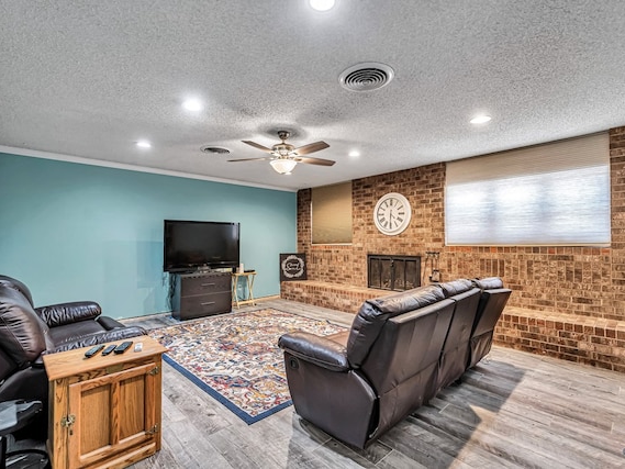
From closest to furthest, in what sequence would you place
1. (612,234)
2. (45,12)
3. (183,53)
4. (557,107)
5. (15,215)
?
(45,12) < (183,53) < (557,107) < (612,234) < (15,215)

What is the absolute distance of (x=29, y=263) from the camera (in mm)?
4245

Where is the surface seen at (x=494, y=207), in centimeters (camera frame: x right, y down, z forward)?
(256, -39, 444)

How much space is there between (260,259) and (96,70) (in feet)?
16.1

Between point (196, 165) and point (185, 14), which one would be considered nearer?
point (185, 14)

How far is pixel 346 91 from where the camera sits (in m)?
2.56

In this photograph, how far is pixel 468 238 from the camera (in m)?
4.71

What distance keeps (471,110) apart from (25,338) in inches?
151

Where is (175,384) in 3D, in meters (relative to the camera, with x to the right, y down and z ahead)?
(-1.26, 1.38, 2.90)

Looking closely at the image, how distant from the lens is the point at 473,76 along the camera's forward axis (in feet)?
7.61

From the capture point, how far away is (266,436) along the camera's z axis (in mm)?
2127

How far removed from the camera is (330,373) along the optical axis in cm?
203

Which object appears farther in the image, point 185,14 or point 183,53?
point 183,53

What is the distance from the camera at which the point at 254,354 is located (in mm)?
3638

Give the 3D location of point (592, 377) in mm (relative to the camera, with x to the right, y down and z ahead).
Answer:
(2710, 1382, 3051)

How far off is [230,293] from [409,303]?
437cm

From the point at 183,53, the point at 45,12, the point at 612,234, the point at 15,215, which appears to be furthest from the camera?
the point at 15,215

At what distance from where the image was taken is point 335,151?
4.33 m

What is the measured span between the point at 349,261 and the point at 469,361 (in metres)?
3.58

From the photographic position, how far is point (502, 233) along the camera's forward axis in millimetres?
4366

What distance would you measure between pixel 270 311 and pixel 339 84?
4337 millimetres

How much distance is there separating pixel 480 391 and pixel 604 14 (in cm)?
276

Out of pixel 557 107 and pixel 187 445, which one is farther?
pixel 557 107
